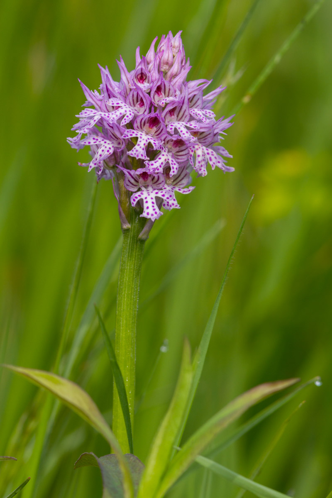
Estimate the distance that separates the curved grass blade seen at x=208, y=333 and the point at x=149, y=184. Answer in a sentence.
That's roughly 2.0 inches.
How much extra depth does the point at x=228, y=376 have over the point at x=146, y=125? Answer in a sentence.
It's 2.2 inches farther away.
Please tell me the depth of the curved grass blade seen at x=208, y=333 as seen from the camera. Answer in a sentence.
It's 7.4 inches away.
